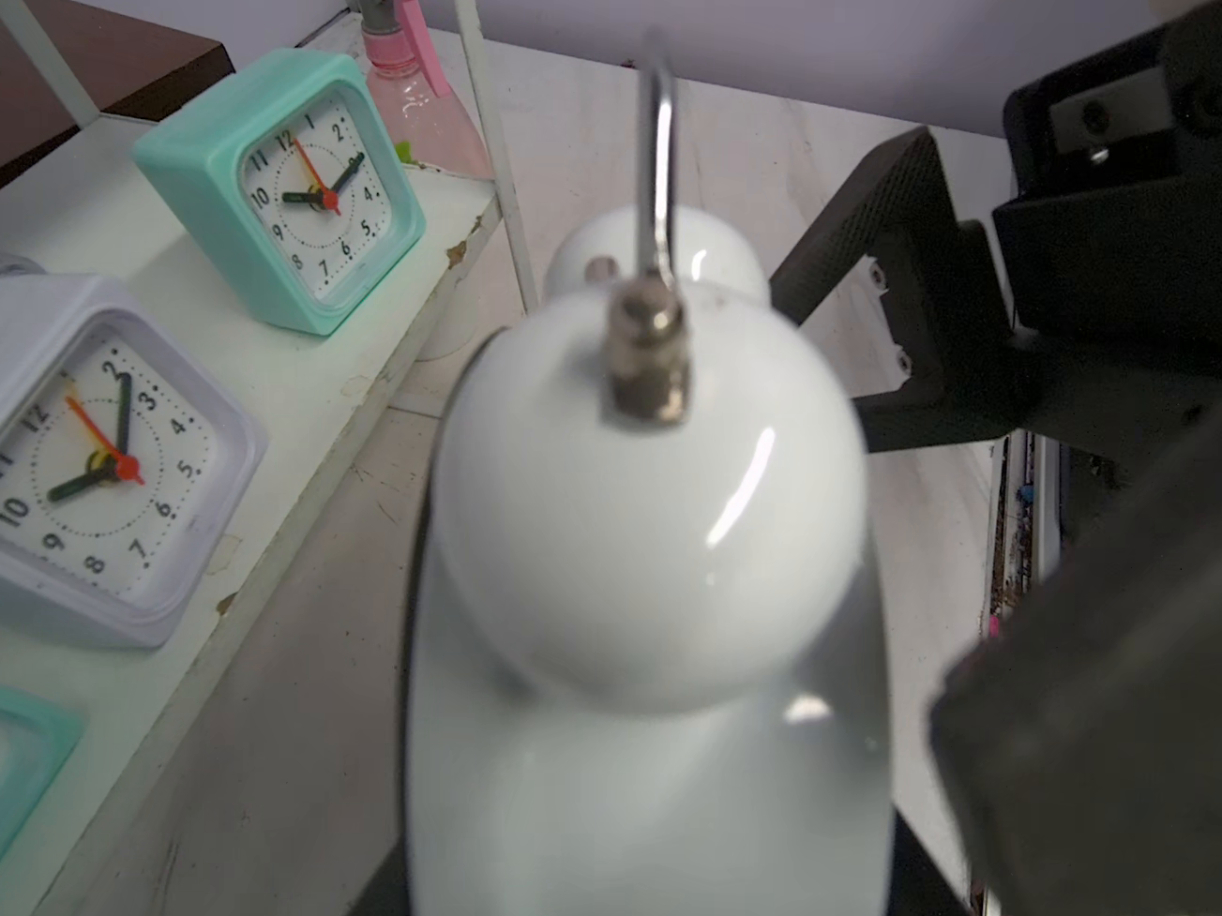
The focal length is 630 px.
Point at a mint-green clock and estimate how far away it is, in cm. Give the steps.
Position in the image: (275, 171)
Edge pixels: (209, 255), (381, 123)
Size in pixels = sqrt((381 - 209)^2 + (255 - 123)^2) = 217 px
Actual size: about 6.5 cm
Distance = focal length * actual size / size in pixels = 630 * 6.5 / 217 = 18.9 cm
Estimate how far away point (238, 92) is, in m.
0.180
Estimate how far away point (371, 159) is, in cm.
21.4
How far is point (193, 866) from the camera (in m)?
0.265
